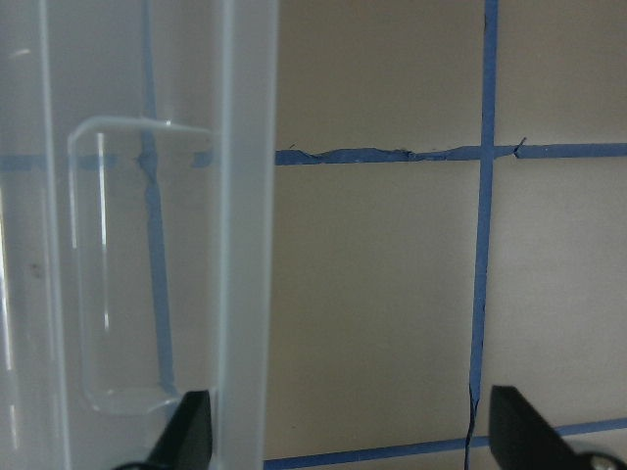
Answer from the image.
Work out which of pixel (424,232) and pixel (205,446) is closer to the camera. Pixel (205,446).
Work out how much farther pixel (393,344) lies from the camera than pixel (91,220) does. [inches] 1.8 inches.
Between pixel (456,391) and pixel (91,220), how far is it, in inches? 12.0 inches.
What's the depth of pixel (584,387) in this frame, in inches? 15.1 inches.
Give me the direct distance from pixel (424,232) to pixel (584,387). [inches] 7.9 inches.
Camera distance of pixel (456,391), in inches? 14.5 inches.
